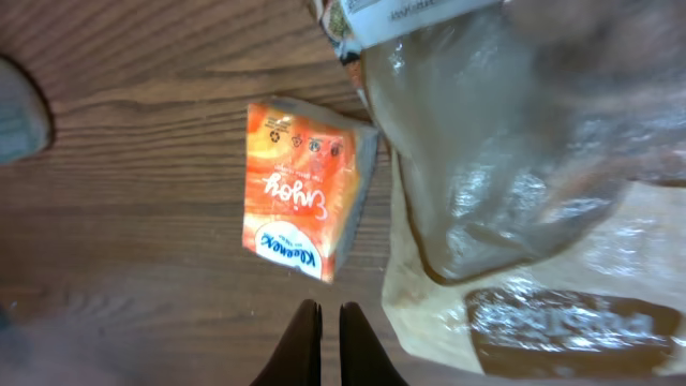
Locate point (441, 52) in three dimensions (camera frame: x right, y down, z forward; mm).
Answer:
(30, -41, 101)

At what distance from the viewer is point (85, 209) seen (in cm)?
26.2

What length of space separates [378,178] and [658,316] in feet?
0.365

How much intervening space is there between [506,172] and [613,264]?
4.6cm

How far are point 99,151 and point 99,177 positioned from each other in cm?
2.2

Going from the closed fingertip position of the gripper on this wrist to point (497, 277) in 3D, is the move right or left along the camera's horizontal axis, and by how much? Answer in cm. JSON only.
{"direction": "right", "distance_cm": 5.9}

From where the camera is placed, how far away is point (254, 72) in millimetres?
161

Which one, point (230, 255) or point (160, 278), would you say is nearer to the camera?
point (230, 255)

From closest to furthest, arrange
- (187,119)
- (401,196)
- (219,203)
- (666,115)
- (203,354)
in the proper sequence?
(666,115) < (401,196) < (187,119) < (219,203) < (203,354)

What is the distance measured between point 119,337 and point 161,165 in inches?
9.24

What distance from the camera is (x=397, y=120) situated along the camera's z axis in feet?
0.402

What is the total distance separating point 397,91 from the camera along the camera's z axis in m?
0.116

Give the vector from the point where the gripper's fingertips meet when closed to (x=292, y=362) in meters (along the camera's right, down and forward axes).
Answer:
(-0.008, -0.004, -0.032)

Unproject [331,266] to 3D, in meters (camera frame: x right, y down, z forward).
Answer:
(-0.004, 0.035, 0.161)

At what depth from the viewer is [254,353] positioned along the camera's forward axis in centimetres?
26.8

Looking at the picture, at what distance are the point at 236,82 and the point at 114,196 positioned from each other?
0.471 feet

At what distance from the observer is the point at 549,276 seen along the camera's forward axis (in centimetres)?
12.2

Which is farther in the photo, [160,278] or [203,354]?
[203,354]

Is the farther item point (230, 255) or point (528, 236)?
point (230, 255)

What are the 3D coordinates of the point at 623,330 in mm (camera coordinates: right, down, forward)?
(102, 50, 124)

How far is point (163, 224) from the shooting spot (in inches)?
9.31

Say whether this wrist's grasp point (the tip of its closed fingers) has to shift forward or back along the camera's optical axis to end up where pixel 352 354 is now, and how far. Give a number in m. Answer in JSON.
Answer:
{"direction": "back", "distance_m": 0.029}

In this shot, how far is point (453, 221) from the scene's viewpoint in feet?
0.409

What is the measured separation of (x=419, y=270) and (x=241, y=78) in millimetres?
121

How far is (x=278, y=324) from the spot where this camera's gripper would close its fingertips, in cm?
16.3

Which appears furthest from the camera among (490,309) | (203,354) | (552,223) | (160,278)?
(203,354)

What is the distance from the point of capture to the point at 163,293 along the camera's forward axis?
276mm
